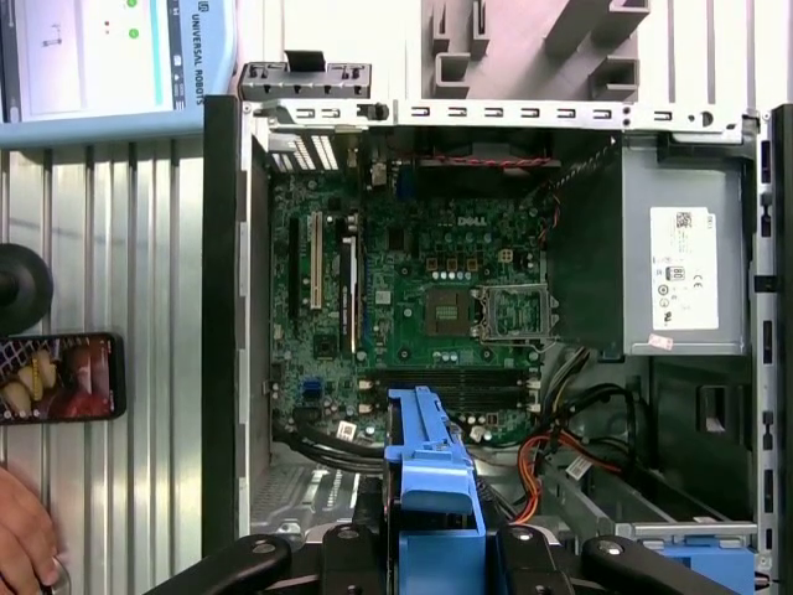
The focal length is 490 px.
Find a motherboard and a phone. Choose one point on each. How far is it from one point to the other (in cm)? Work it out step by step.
Motherboard: pixel (405, 288), depth ≈ 44.4 cm
Phone: pixel (56, 377), depth ≈ 44.0 cm
Offset in the image plane ≈ 32.7 cm
Depth offset = 44.4 - 44.0 = 0.4 cm
Straight-line distance = √(offset in the image plane² + depth offset²) = √(32.7² + 0.4²) = 32.7 cm
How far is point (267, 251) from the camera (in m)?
0.42
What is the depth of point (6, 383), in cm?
44.0
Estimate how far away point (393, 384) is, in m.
0.44
